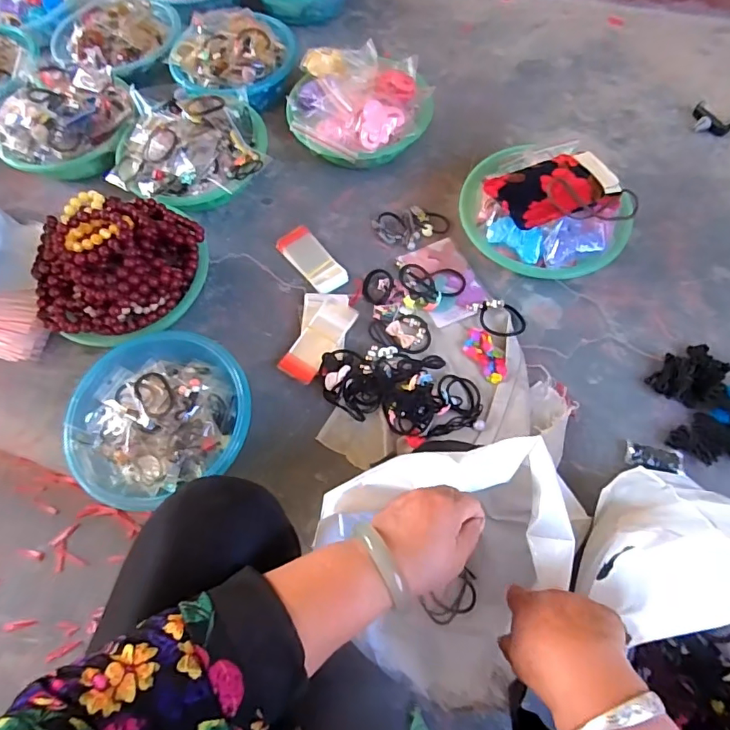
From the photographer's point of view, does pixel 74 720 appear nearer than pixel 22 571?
Yes

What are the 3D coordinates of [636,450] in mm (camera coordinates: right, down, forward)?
(345, 109, 624)

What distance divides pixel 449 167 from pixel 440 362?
0.360 meters

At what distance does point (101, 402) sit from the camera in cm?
63.4

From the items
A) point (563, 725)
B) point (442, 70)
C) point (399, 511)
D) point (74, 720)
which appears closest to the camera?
point (74, 720)

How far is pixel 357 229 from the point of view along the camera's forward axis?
2.603 ft

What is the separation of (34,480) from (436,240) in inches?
31.42

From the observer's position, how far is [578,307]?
2.363ft

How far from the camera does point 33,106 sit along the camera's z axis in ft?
2.562

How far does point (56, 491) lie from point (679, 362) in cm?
100.2

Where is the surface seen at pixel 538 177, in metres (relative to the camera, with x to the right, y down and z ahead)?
(0.233, -0.253, 0.660)

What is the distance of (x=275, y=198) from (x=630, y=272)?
579 millimetres

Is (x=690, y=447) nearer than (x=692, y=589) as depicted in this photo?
No

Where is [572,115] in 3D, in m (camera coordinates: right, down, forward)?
(0.371, -0.445, 0.877)

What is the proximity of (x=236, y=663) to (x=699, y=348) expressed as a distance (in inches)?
27.24

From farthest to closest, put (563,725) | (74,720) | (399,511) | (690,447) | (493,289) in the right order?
1. (493,289)
2. (690,447)
3. (399,511)
4. (563,725)
5. (74,720)

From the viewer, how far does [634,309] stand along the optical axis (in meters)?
0.720

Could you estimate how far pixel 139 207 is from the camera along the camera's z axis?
690 mm

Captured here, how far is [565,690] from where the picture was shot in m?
0.306

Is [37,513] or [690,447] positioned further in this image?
[37,513]

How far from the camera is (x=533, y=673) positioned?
32.7cm

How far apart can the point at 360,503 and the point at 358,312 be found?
1.084ft

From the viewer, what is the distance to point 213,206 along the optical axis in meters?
0.802
